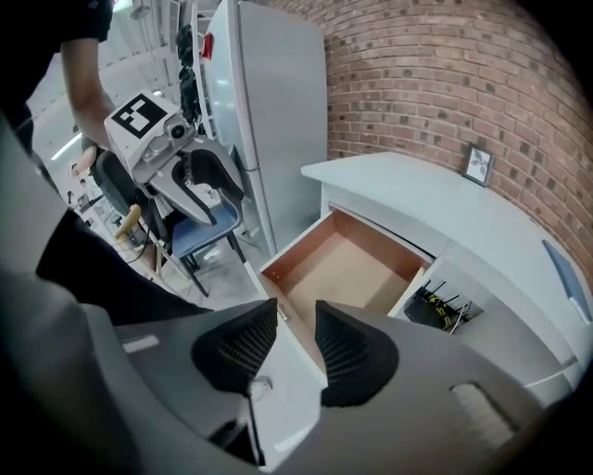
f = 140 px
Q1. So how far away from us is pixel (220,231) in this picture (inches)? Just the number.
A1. 26.4

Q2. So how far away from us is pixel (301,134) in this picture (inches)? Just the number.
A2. 25.2

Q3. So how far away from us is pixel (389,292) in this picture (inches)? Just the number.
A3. 12.4

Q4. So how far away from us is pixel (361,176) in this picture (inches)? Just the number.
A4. 10.6

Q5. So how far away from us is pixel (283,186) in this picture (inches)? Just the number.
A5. 29.0

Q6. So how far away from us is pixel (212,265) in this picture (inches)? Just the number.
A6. 40.9

